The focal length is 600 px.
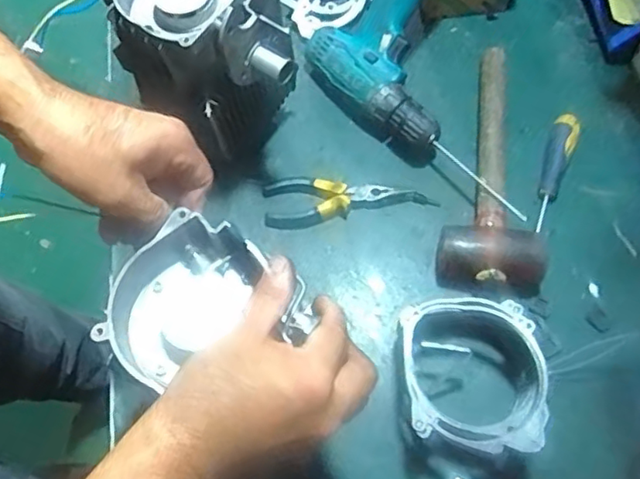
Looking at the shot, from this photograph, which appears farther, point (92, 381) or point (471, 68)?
point (92, 381)

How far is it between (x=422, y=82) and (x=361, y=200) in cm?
17.4

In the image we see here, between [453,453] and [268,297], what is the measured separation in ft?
0.903

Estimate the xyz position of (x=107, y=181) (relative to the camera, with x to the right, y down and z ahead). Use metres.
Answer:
(-0.132, -0.036, 0.369)

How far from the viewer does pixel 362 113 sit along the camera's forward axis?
2.178 feet

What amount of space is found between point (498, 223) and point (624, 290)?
0.459 ft

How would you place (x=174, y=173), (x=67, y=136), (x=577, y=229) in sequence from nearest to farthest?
(x=67, y=136) → (x=174, y=173) → (x=577, y=229)

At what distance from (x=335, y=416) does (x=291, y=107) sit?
17.06 inches

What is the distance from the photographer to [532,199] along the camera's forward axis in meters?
0.628

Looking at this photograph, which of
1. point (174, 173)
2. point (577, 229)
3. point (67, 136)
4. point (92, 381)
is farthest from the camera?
point (92, 381)

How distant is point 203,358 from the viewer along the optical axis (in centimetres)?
32.6

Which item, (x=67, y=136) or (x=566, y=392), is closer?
(x=67, y=136)

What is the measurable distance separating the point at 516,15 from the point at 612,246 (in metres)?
0.311

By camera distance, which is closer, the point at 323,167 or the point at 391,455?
the point at 391,455

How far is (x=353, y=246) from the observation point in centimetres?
62.6

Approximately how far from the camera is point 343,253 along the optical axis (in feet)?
2.045

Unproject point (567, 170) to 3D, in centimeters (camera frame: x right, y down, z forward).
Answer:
(26.5, -7.4, 64.3)

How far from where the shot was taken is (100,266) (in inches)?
54.87

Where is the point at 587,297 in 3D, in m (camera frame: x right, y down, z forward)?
(0.261, 0.057, 0.587)

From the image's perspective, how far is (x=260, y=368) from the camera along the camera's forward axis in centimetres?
32.2

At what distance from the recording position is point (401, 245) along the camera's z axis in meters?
0.620

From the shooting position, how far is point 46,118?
0.349 meters

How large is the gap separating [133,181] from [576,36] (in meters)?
0.578
